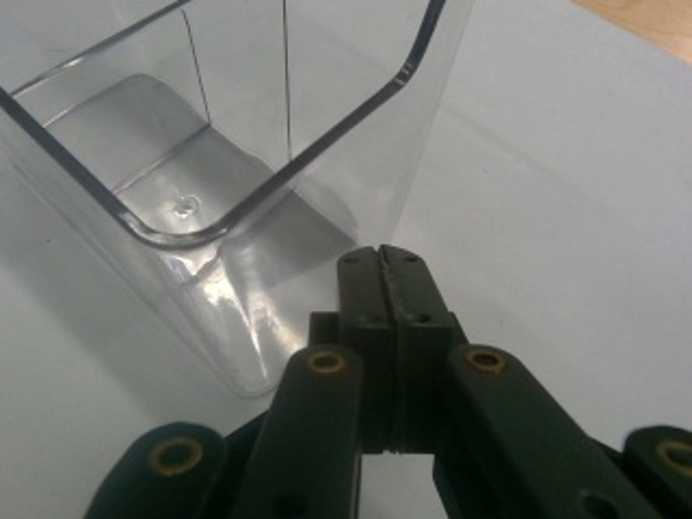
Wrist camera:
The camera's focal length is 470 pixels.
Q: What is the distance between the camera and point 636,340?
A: Approx. 14.6 centimetres.
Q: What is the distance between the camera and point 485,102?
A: Approx. 18.9 centimetres.
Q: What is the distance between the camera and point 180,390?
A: Approx. 12.8 centimetres.
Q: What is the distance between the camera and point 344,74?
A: Approx. 19.7 centimetres.
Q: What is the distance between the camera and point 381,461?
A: Approx. 12.3 centimetres.
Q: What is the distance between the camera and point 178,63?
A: Approx. 19.2 centimetres.
